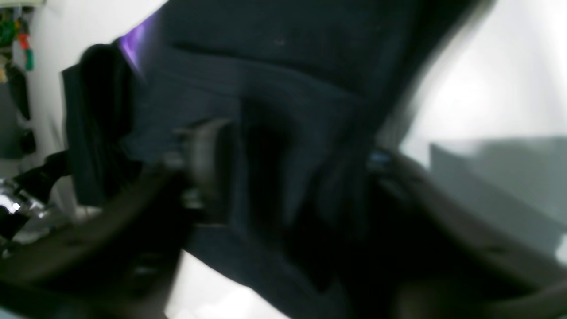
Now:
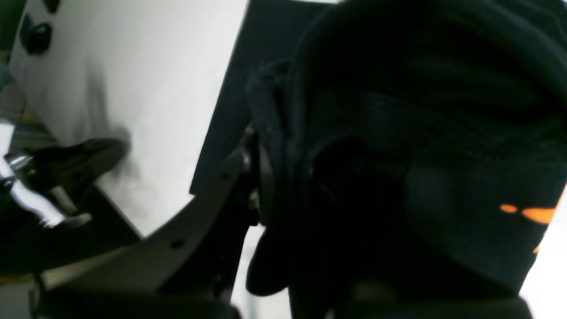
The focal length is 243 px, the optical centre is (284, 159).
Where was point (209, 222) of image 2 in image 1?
on the gripper
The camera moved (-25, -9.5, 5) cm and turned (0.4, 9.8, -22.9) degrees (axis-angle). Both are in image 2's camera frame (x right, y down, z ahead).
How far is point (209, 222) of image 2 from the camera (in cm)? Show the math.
Match in image 1: it moves with the camera, so can't triangulate
Depth by eye ≈ 6.4 cm
